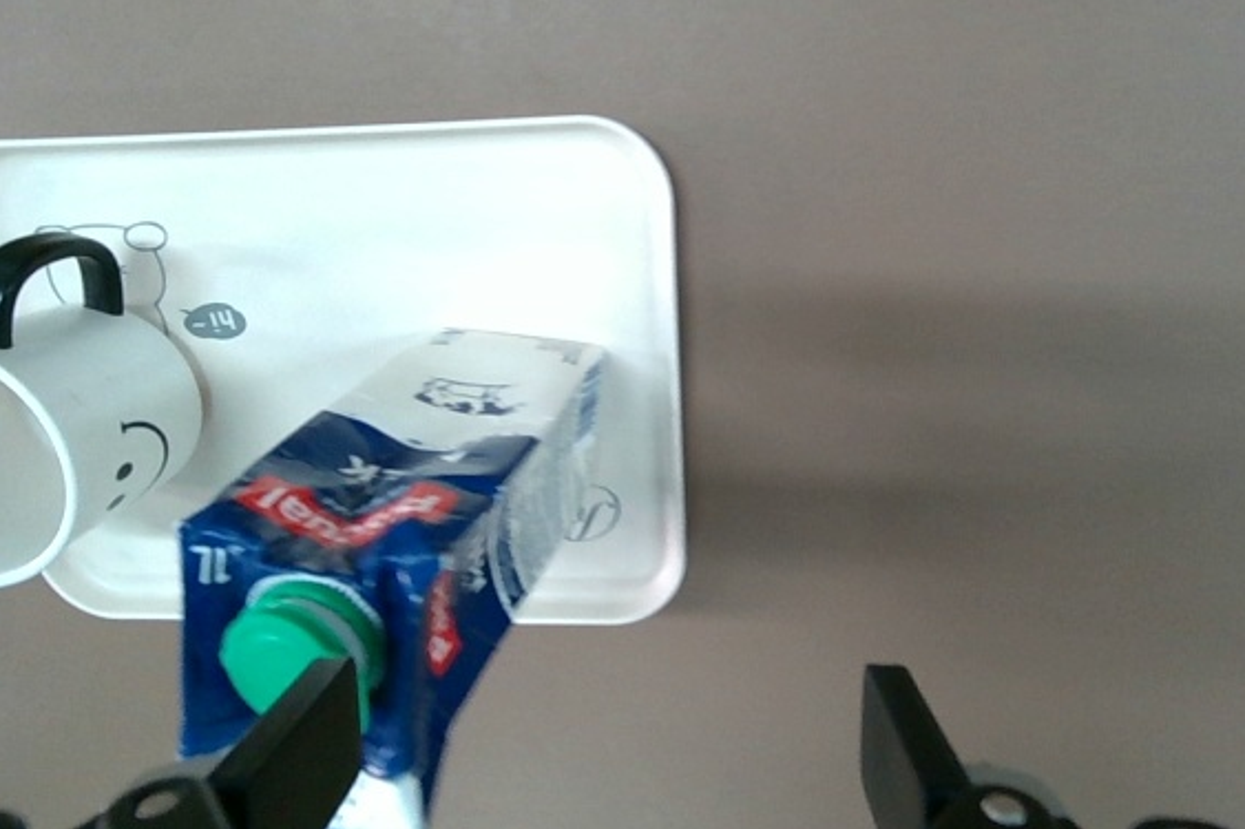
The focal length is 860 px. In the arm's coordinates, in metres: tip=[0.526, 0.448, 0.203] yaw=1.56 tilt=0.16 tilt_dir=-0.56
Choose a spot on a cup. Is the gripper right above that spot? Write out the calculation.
Cup: pixel (63, 438)
Spot straight below the gripper: (685, 395)
Error right in the picture: about -0.212 m
Error up in the picture: about 0.006 m (measured in the arm's xy plane; from this camera angle, the point appears below the landing spot)
Picture right, in the arm's axes = (cos(yaw), sin(yaw)) = (cos(1.56), sin(1.56)) = (0.011, 1.000)
Picture up, in the arm's axes = (-sin(yaw), cos(yaw)) = (-1.000, 0.011)
Move = error right * picture right + error up * picture up = -0.212 * (0.011, 1.000) + 0.006 * (-1.000, 0.011) = (-0.008, -0.212) m
Goal = tip + move = (0.526, 0.448) + (-0.008, -0.212) = (0.518, 0.236) m
Length of the move = sqrt((-0.008)^2 + (-0.212)^2) = 0.212 m
Lined up (within 0.02 m)? 0.212 >= 0.02, so no
